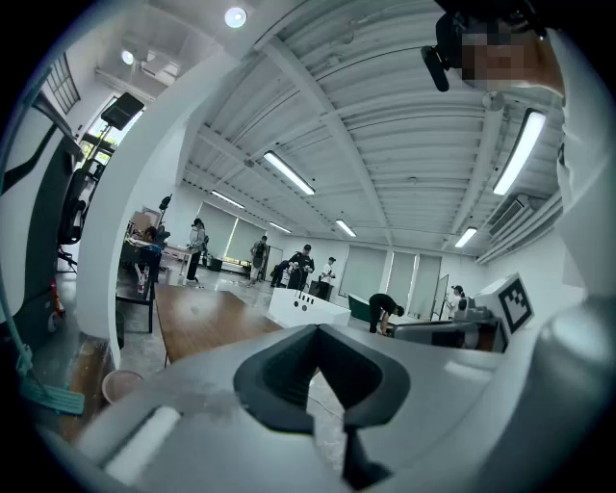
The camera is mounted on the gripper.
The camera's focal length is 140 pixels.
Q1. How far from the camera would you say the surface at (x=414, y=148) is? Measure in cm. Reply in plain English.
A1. The surface at (x=414, y=148) is at a depth of 146 cm.

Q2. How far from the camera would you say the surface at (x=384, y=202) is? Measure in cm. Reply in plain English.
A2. The surface at (x=384, y=202) is at a depth of 285 cm.

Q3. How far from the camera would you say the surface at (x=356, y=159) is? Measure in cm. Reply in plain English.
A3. The surface at (x=356, y=159) is at a depth of 184 cm.

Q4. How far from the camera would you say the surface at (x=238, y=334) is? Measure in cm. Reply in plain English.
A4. The surface at (x=238, y=334) is at a depth of 56 cm.

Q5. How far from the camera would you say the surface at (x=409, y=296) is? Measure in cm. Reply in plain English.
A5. The surface at (x=409, y=296) is at a depth of 385 cm.

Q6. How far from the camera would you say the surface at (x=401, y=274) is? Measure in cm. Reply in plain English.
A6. The surface at (x=401, y=274) is at a depth of 411 cm.

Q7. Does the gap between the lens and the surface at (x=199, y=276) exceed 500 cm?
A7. No

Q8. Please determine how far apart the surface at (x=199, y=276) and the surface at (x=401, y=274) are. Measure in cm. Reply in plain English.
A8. From the surface at (x=199, y=276) to the surface at (x=401, y=274) it is 601 cm.

